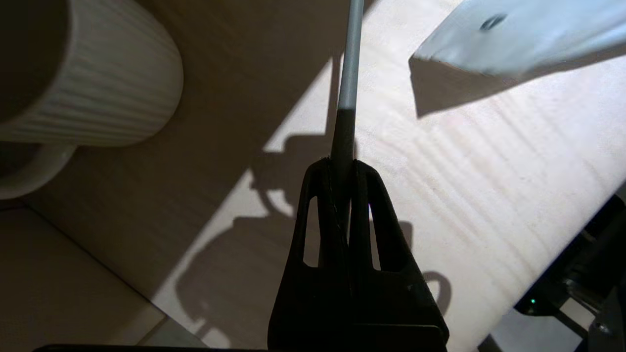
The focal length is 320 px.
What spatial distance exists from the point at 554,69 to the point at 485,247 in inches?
4.68

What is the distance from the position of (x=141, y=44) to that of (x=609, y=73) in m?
0.267

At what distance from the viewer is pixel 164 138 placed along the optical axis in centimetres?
21.2

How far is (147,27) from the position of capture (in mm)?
169

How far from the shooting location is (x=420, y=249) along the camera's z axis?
0.209m

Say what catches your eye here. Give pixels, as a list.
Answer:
- toothbrush (350,72)

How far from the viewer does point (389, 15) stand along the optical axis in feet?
0.664

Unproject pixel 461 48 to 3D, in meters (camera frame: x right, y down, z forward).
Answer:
(0.092, -0.079, 0.199)

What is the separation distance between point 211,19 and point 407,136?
5.74 inches

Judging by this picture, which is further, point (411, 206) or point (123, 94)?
point (411, 206)

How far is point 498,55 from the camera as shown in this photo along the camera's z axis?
19.5 centimetres

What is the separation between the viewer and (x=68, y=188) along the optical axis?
0.711 feet

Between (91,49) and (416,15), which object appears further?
(416,15)

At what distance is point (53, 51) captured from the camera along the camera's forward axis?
0.118m

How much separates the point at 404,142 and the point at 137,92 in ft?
0.513

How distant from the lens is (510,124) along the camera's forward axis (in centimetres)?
20.4

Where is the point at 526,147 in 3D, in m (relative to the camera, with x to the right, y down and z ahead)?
(0.135, -0.018, 0.203)
